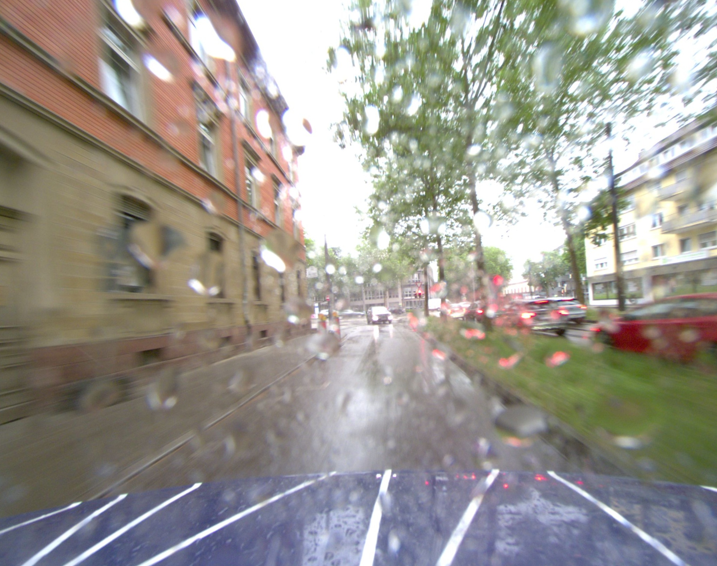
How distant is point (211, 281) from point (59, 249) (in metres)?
5.08

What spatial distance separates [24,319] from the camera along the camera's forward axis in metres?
5.07

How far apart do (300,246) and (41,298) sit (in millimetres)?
14886

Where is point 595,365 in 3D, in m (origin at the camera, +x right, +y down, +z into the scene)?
(4.56, 1.58, 5.57)

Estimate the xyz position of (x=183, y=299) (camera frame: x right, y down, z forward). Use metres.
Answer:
(-4.34, 0.46, 8.42)

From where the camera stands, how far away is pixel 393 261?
74727 millimetres

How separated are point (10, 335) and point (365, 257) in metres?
73.1

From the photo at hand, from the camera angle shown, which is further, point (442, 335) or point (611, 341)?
point (442, 335)

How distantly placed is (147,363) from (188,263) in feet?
9.15

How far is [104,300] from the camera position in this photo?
216 inches

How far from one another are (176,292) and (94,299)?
2.66m

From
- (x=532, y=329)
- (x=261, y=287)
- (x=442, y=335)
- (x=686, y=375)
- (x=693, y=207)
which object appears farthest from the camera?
(x=693, y=207)

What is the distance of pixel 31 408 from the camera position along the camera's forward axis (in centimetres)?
488

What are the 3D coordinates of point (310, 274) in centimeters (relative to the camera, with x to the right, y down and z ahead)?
(-297, -51, 2096)

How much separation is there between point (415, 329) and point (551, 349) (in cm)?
1300

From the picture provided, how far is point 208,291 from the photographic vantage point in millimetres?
9630

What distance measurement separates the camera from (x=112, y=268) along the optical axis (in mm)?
5511

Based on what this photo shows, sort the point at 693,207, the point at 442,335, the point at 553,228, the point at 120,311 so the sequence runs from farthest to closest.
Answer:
the point at 693,207 > the point at 553,228 > the point at 442,335 > the point at 120,311

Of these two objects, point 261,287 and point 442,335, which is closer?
point 442,335

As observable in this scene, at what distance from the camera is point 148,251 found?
7656 millimetres

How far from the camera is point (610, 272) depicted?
32.8m

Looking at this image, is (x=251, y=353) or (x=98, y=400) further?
(x=251, y=353)

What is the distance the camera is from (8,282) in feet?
16.4
